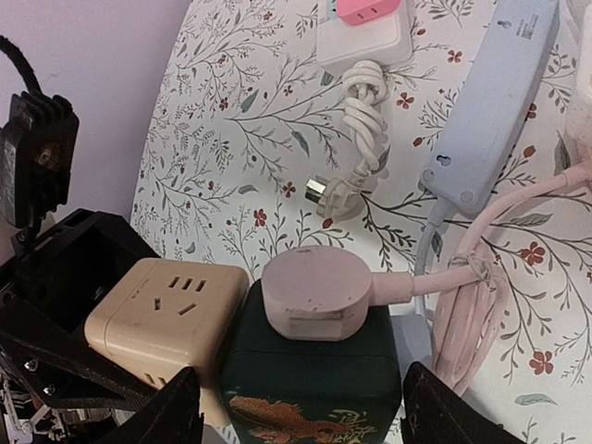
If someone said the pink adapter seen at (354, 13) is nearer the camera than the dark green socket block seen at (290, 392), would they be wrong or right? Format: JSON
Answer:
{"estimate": "wrong"}
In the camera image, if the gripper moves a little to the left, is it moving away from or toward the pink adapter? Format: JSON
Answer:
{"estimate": "away from"}
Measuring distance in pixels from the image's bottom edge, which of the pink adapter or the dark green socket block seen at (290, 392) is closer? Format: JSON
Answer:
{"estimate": "the dark green socket block"}
